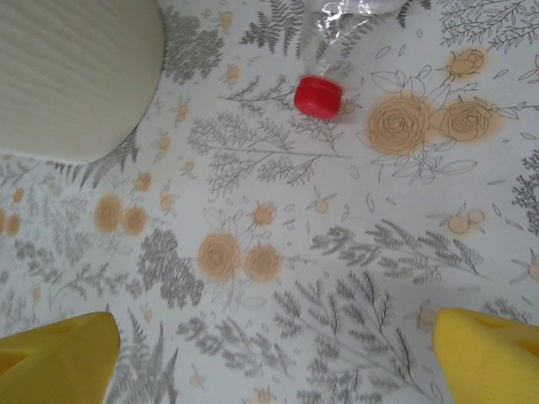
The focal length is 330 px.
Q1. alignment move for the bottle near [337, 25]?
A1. right 52 mm; up 89 mm

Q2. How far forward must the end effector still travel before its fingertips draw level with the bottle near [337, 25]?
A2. approx. 222 mm

